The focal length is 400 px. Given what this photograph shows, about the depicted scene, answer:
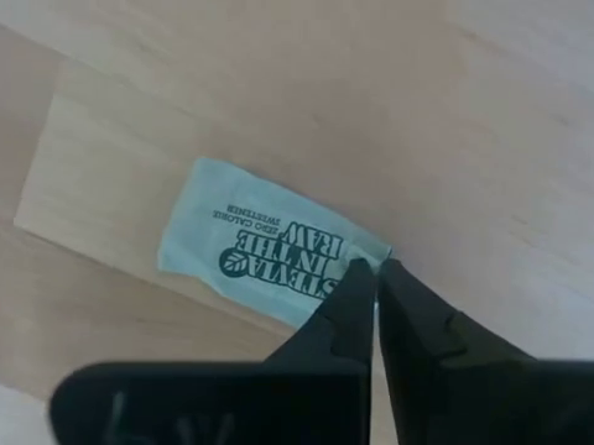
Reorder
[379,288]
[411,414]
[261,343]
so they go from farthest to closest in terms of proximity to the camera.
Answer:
[261,343] → [379,288] → [411,414]

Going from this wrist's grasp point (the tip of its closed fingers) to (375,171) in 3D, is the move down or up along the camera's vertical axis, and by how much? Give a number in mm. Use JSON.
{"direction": "up", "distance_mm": 31}

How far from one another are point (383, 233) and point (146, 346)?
73mm

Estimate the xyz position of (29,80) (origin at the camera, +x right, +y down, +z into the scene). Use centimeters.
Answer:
(-6.4, -3.4, 10.1)

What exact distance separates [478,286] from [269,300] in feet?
0.189

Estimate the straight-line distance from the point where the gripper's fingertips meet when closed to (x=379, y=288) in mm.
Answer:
16

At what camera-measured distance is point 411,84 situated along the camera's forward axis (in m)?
0.097

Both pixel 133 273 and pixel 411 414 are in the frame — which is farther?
pixel 133 273

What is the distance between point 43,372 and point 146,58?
0.298 feet

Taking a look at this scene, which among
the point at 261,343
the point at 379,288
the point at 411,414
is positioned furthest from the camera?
the point at 261,343

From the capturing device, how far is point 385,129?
0.327 feet

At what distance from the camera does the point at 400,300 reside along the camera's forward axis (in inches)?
3.13

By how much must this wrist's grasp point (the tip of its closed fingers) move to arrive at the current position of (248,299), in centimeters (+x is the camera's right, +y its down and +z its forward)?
(-3.3, 0.2, 0.1)

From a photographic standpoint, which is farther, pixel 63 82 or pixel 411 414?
pixel 63 82

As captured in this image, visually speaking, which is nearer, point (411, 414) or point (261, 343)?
point (411, 414)

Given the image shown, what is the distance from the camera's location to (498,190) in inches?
4.00

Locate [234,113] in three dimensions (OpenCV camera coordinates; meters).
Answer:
(-0.015, -0.027, 0.101)

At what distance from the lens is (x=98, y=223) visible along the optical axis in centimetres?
10.8

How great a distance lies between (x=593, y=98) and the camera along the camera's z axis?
0.313 ft

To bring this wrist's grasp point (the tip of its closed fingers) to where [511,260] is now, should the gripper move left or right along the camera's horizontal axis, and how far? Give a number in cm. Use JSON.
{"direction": "right", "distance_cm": 3.9}

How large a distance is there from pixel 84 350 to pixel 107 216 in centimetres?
3.9

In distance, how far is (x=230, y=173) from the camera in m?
0.103

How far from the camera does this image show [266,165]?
103 millimetres

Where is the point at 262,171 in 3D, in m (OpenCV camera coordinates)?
(-0.008, -0.013, 0.104)

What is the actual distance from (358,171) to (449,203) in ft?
0.085

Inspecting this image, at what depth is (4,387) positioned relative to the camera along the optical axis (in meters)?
0.120

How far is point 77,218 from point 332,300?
0.071 m
